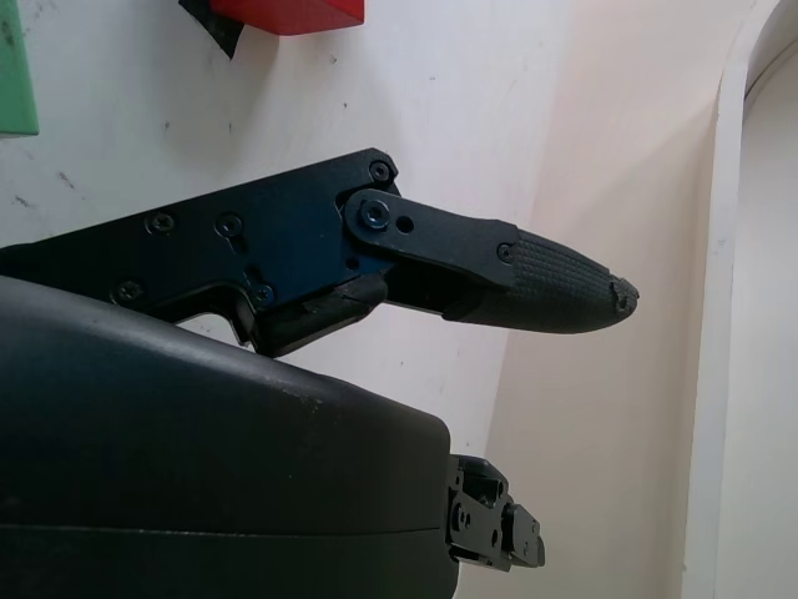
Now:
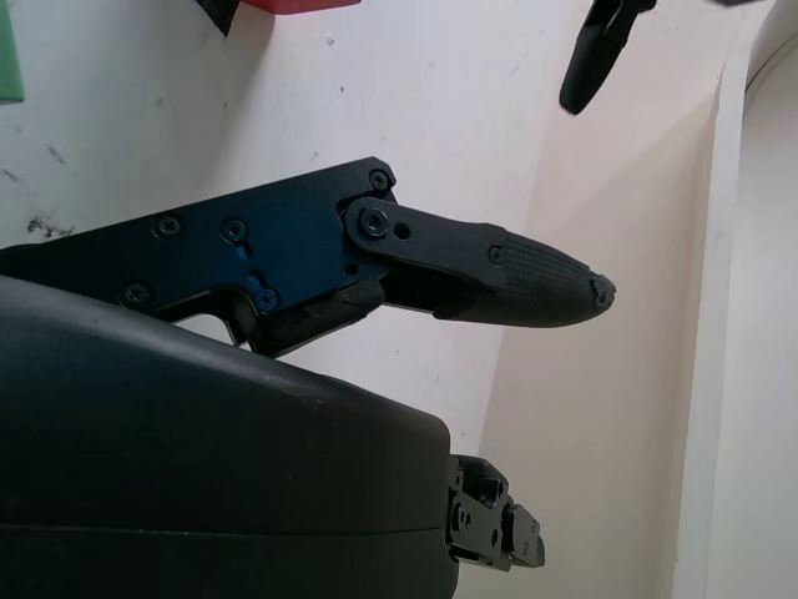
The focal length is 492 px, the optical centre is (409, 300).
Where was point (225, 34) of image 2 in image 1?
[230, 56]
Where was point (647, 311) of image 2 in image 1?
[651, 318]
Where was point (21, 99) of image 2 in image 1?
[36, 132]
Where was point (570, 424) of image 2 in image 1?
[575, 433]
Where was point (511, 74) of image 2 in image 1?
[512, 84]
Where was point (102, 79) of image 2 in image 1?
[111, 104]
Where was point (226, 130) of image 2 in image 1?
[231, 150]
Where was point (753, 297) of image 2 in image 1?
[757, 303]
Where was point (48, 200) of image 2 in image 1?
[58, 224]
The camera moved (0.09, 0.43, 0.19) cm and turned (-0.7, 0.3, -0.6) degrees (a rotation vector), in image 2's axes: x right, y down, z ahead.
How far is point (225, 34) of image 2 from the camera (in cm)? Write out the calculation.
Same point in image 1: (230, 56)
Lens distortion: small
Without the rotation = (230, 56) rotated by (0.7, -0.3, 0.6) degrees = (229, 46)
Shift in y = 46 - 34 = 12 px
Pixels from centre = 46 - 300 = -254 px
Depth = (focal length * move down - pixels from centre * move ahead) / shift = (492 * 0.43 - (-254) * 0.19) / 12 = (211.56 - (-48.26)) / 12 = 259.82 / 12 = 21.7 cm
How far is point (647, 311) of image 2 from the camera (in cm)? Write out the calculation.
Same point in image 1: (651, 318)
Lens distortion: small
Without the rotation = (651, 318) rotated by (0.7, -0.3, 0.6) degrees = (648, 314)
Shift in y = 314 - 311 = 3 px, too small to triangulate
Depth by eye: about 55.8 cm
